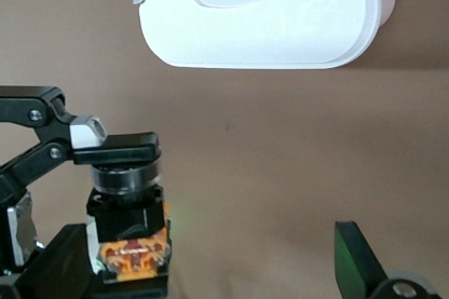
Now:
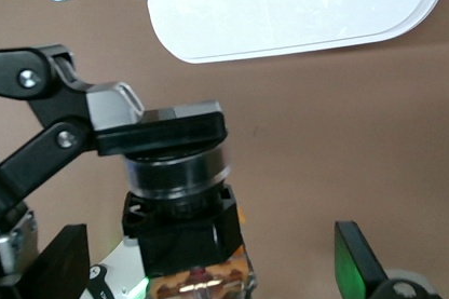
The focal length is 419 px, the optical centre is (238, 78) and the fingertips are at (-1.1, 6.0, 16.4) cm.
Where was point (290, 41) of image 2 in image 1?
[254, 59]
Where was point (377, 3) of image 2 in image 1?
[323, 38]
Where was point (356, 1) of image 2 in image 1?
[307, 34]
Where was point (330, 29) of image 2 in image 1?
[286, 54]
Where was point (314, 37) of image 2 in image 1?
[273, 58]
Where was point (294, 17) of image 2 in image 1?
[258, 40]
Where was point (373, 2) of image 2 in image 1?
[320, 37]
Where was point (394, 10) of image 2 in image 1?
[336, 45]
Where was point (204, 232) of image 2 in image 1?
[138, 217]
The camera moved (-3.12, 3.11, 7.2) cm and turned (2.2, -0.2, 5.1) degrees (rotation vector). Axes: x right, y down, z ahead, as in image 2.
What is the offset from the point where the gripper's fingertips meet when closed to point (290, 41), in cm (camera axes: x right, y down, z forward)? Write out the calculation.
Match in image 1: (254, 59)
Lens distortion: small
With the camera's turn undone = (254, 59) rotated by (-2.2, 0.2, -5.1) degrees = (254, 74)
Parallax in x = 254 - 290 = -36 px
Pixels from centre = 254 - 238 = 16 px
Depth = (focal length · move right - pixels from centre · move ahead) / parallax = (419 · (-3.12) - 16 · 7.2) / (-36) = (-1307.28 - 115.2) / (-36) = -1422.48 / (-36) = 39.5 cm
Right of the camera = (x - centre x) · depth / focal length = (290 - 238) · 39.5 / 419 = 4.9 cm
Down from the camera = (y - centre y) · depth / focal length = (41 - 78) · 39.5 / 419 = -3.5 cm
From the fingertips = (right, down, depth) - fingertips = (4.9, -3.5, 39.5) - (-1.1, 6.0, 16.4) = (6.0, -9.5, 23.1) cm
Would closing now pinch that exact spot? no
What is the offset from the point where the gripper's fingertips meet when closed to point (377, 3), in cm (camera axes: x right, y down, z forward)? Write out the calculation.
Match in image 1: (323, 38)
Lens distortion: small
With the camera's turn undone = (323, 38) rotated by (-2.2, 0.2, -5.1) degrees = (321, 47)
Parallax in x = 321 - 377 = -56 px
Pixels from centre = 321 - 238 = 83 px
Depth = (focal length · move right - pixels from centre · move ahead) / parallax = (419 · (-3.12) - 83 · 7.2) / (-56) = (-1307.28 - 597.6) / (-56) = -1904.88 / (-56) = 34.0 cm
Right of the camera = (x - centre x) · depth / focal length = (377 - 238) · 34.0 / 419 = 11.3 cm
Down from the camera = (y - centre y) · depth / focal length = (3 - 78) · 34.0 / 419 = -6.1 cm
From the fingertips = (right, down, depth) - fingertips = (11.3, -6.1, 34.0) - (-1.1, 6.0, 16.4) = (12.4, -12.1, 17.6) cm
Would closing now pinch that exact spot? no
